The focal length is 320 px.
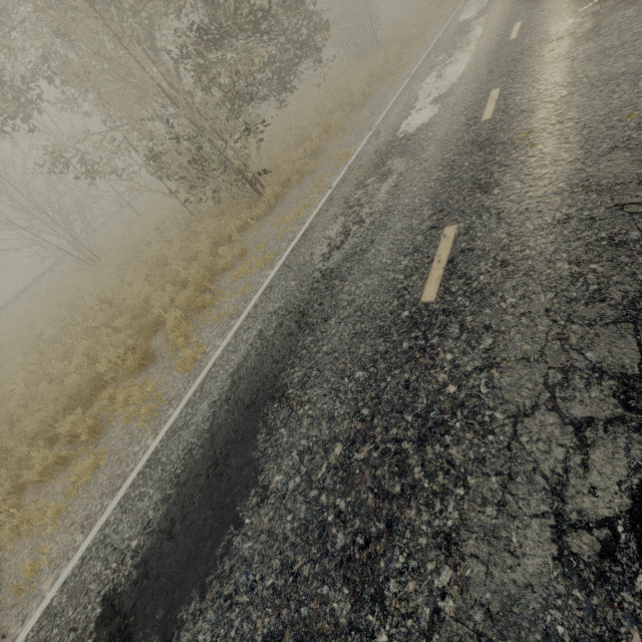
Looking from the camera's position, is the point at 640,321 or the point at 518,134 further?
the point at 518,134

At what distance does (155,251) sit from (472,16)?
1657 centimetres

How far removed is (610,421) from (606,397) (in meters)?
0.20

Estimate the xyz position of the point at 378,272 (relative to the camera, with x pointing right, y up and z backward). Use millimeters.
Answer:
(869, 733, -4836)

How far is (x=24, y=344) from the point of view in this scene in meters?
13.2

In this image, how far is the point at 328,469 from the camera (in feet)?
10.2

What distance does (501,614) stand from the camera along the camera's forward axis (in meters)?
1.96

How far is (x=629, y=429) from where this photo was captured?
2250 mm

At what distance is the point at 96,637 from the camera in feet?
10.5

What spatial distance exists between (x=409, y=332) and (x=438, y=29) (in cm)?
2025

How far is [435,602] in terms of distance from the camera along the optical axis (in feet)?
6.98

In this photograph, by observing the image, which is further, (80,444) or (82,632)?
(80,444)

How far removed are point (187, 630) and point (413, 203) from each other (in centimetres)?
624

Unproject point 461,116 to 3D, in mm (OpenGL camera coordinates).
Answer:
(3127, 4529, -7121)

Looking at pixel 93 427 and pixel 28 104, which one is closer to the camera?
pixel 93 427

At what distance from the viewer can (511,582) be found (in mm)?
2025

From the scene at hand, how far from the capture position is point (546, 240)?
3697 millimetres

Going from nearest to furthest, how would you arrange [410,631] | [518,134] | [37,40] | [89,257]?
[410,631]
[518,134]
[37,40]
[89,257]

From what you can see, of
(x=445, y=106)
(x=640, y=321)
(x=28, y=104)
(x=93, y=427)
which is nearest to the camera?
(x=640, y=321)

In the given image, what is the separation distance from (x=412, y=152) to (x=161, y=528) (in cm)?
804

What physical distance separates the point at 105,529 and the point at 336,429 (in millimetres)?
3480

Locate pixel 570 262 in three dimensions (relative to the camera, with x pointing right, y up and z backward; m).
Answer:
(2.60, 0.61, -3.35)

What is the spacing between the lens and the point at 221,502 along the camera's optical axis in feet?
11.5
